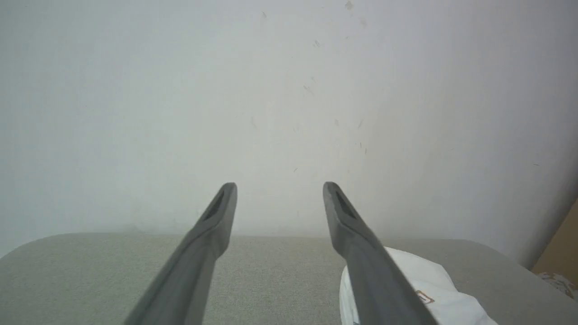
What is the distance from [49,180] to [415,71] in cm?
86.5

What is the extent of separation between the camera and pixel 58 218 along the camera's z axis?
482mm

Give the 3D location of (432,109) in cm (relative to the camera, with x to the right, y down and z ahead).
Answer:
(37.2, -12.2, 56.8)

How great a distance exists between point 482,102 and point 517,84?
0.128 meters

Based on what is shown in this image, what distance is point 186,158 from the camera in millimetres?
497

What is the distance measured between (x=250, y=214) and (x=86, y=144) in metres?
0.386

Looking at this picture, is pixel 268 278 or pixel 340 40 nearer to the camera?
pixel 268 278

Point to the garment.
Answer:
[433,279]

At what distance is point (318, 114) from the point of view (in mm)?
521

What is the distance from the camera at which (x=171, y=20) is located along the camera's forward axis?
0.415 m

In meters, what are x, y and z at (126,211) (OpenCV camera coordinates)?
(-0.375, 0.127, 0.506)

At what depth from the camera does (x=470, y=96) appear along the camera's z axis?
1.892 ft

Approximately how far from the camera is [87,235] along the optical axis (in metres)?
0.408

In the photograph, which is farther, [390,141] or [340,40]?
[390,141]

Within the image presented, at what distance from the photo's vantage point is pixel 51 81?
0.406 metres

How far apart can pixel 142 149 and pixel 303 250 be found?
0.400 meters

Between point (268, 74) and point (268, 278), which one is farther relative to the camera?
point (268, 74)

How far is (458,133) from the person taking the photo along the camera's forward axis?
23.72 inches
